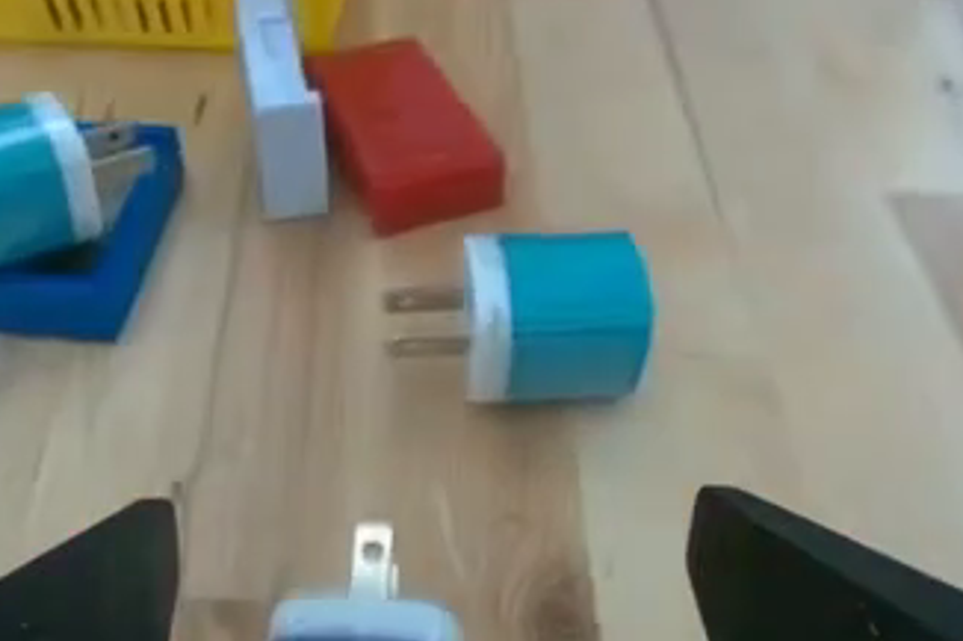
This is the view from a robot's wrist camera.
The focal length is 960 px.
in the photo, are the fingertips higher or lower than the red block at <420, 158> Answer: lower
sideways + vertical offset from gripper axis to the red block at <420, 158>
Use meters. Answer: 0.005 meters right and 0.022 meters up
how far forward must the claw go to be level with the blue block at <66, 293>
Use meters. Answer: 0.102 meters
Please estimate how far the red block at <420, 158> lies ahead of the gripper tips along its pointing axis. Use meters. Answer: 0.141 meters
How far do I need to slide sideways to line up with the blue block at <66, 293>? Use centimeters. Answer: 7.3 centimeters left
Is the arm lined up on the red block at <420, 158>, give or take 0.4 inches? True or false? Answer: false
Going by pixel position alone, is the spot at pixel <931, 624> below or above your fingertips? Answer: below
